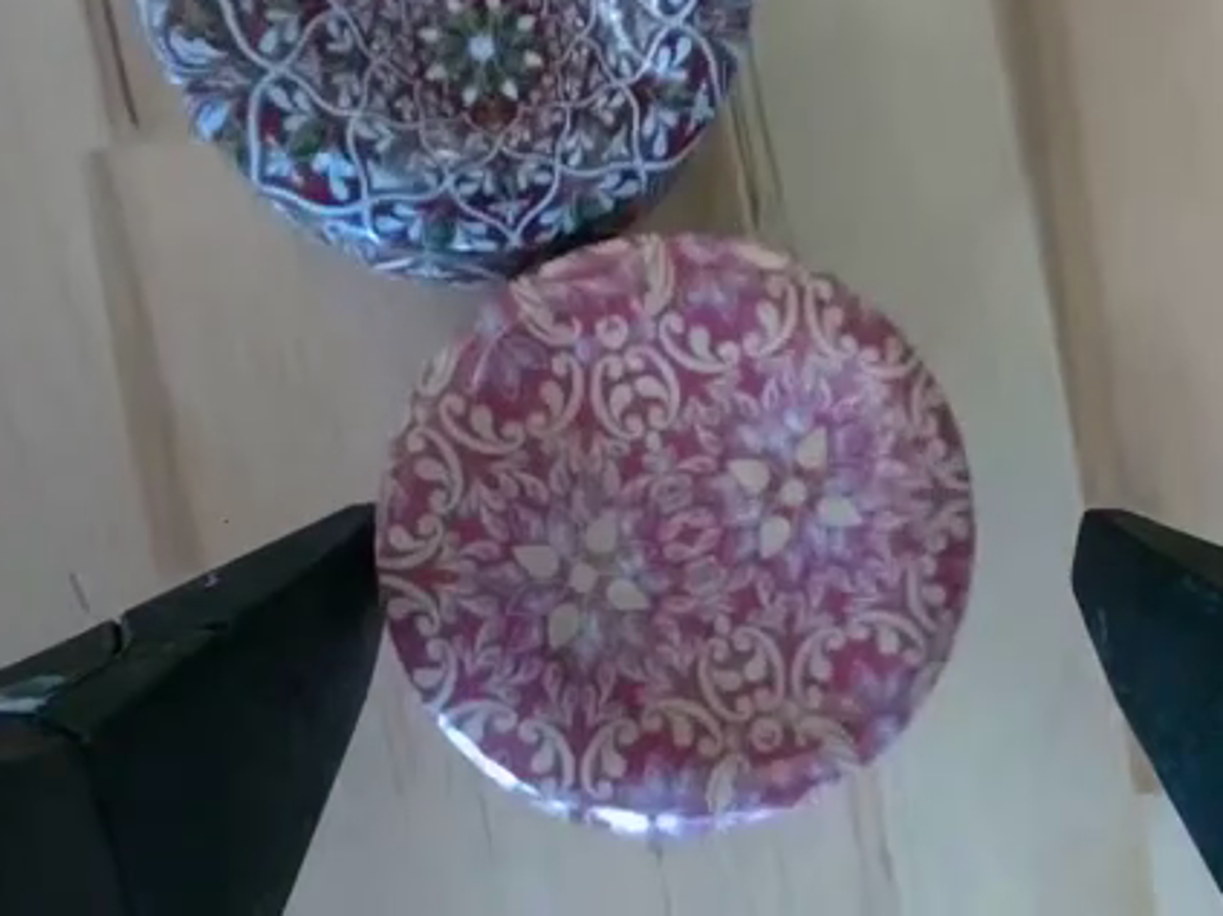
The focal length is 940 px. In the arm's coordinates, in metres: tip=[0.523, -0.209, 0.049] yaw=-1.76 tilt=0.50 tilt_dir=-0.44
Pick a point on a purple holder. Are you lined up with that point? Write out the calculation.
Purple holder: pixel (677, 536)
Where the gripper would land: (738, 567)
Gap right in the picture ~ -0.010 m
Gap up in the picture ~ 0.003 m
Picture right, in the arm's axes = (cos(yaw), sin(yaw)) = (cos(-1.76), sin(-1.76)) = (-0.188, -0.982)
Picture up, in the arm's axes = (-sin(yaw), cos(yaw)) = (0.982, -0.188)
Move = gap right * picture right + gap up * picture up = -0.010 * (-0.188, -0.982) + 0.003 * (0.982, -0.188) = (0.005, 0.009) m
New position = tip + move = (0.523, -0.209) + (0.005, 0.009) = (0.528, -0.200) m
Distance to move = sqrt(0.005**2 + 0.009**2) = 0.010 m
Lined up (within 0.02 m)? 0.010 < 0.02, so yes
